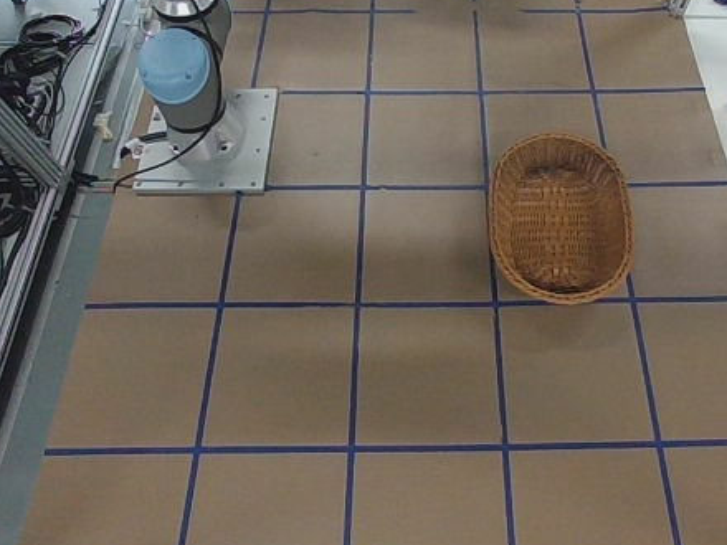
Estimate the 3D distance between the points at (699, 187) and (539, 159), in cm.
31.3
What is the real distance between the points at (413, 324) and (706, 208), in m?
0.59
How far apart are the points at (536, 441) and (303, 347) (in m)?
0.41
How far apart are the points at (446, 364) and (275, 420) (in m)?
0.29
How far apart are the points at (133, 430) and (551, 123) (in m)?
0.94
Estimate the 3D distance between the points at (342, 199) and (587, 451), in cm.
61.1
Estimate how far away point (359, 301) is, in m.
1.06
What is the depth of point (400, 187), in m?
1.18
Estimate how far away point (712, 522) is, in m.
0.89
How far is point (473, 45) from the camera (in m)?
1.36
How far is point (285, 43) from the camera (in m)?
1.37
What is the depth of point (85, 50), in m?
2.27
